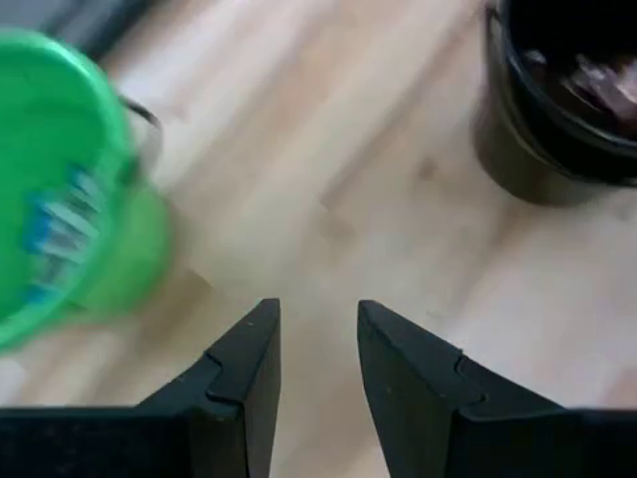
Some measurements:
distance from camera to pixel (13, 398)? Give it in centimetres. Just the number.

29.4

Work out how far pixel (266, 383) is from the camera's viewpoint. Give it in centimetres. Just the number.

7.4

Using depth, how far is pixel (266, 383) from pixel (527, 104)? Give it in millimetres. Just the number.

199

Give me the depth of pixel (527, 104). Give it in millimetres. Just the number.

214

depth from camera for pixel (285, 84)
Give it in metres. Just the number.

0.347

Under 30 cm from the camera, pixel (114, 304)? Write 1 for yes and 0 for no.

1

